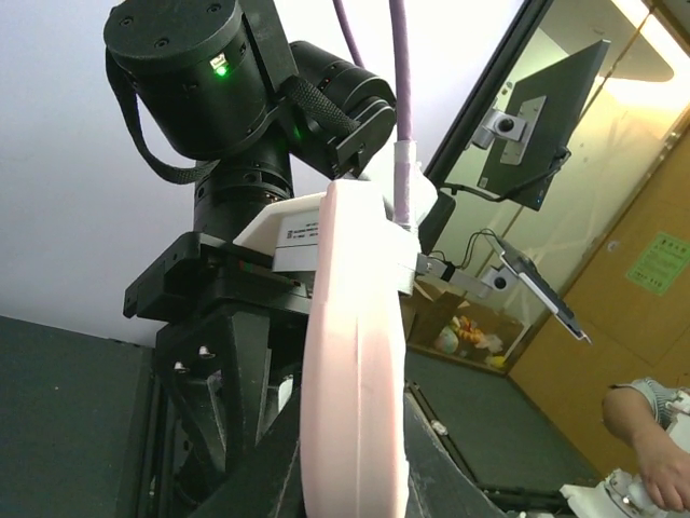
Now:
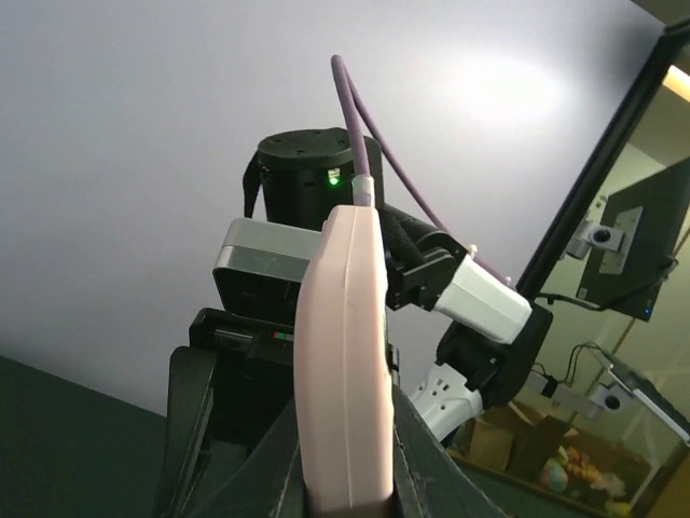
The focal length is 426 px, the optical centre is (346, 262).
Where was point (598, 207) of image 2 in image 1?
[505, 94]
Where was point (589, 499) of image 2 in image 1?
[473, 356]
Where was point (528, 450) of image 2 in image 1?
[427, 322]
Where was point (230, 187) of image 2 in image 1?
[93, 57]
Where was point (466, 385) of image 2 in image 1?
hidden
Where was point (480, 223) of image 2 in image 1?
hidden
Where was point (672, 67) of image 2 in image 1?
out of view
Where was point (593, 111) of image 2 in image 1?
out of view
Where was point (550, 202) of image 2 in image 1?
[460, 87]
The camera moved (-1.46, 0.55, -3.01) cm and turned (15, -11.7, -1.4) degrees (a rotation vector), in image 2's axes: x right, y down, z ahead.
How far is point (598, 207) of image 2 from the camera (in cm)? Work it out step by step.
Same point in image 1: (505, 94)
Lens distortion: small
Corrected for the turn = (505, 94) rotated by (-15, 11.7, 1.4) degrees = (602, 208)
Disparity in x = 602 - 598 = 4 px, too small to triangulate
Estimated depth ≈ 77.6 cm
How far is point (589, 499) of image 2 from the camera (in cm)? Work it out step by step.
Same point in image 1: (473, 356)
Lens distortion: small
Corrected for the turn = (473, 356) rotated by (-15, 11.7, 1.4) degrees = (592, 505)
Disparity in y = 505 - 499 = 6 px, too small to triangulate
Estimated depth ≈ 315.1 cm
